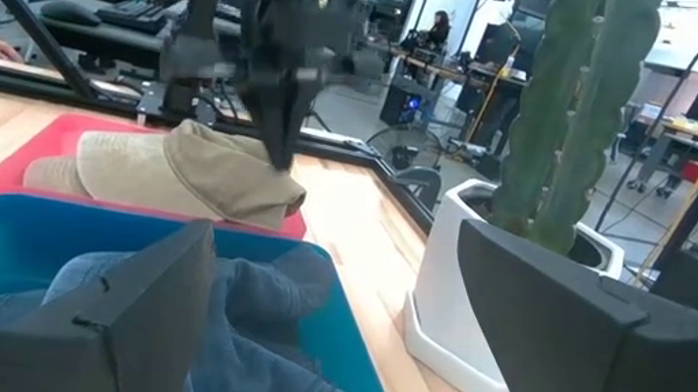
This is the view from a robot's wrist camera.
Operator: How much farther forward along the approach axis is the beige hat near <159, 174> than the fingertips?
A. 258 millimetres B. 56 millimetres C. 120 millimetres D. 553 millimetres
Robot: A
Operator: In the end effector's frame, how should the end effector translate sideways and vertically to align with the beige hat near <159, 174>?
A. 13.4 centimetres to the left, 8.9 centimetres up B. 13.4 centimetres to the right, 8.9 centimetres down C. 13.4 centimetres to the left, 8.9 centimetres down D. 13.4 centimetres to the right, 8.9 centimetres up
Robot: C
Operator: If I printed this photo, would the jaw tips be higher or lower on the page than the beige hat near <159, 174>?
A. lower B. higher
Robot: A
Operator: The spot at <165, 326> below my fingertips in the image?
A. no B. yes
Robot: B
